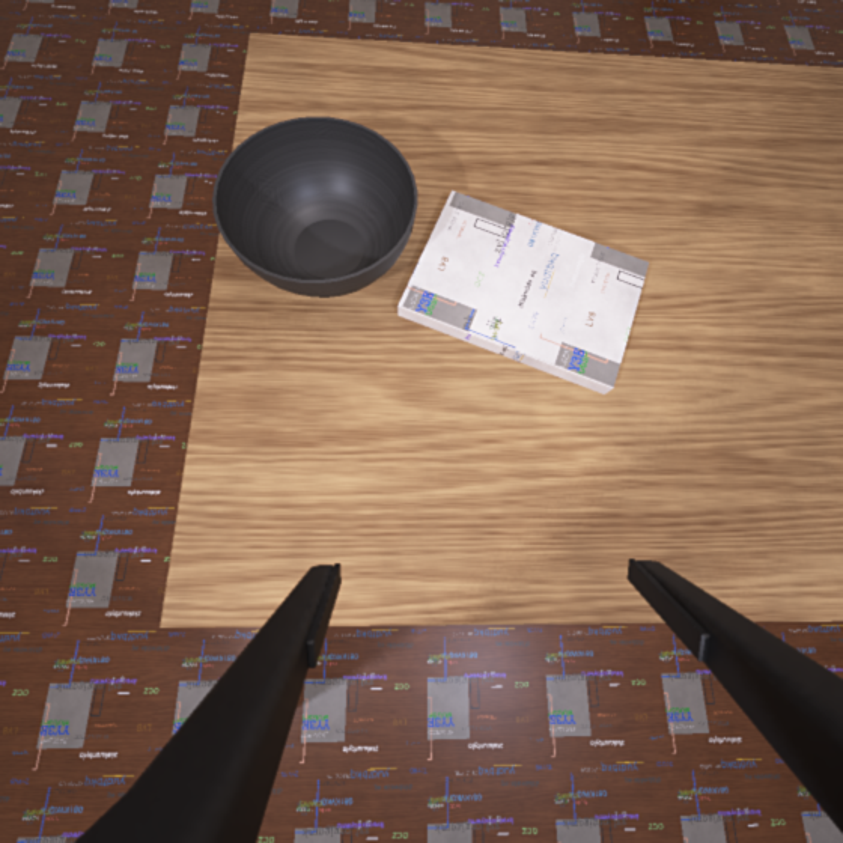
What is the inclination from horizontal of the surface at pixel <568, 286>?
Approximately 0 deg

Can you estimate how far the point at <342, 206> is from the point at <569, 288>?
Approximately 26cm

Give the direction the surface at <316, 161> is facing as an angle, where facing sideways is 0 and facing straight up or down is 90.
Approximately 28 deg

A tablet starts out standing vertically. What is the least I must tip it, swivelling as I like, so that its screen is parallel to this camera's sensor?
Approximately 74 deg

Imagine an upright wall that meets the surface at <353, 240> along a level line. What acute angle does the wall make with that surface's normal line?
Approximately 1 deg

